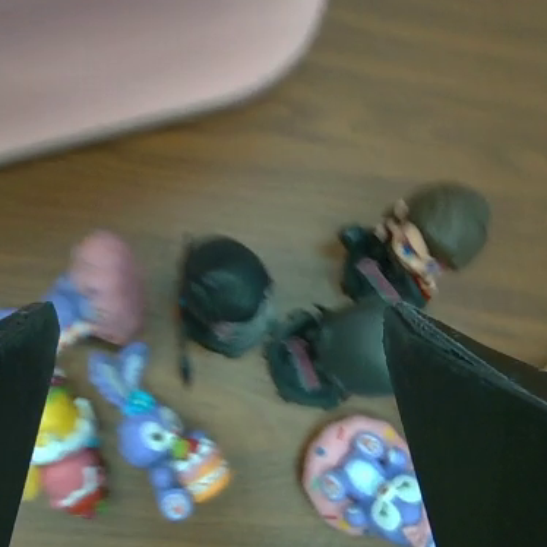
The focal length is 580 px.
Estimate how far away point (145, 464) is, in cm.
28.8
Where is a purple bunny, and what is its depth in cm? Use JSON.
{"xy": [189, 471], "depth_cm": 28.2}
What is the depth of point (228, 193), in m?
0.35
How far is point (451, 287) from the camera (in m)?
0.35
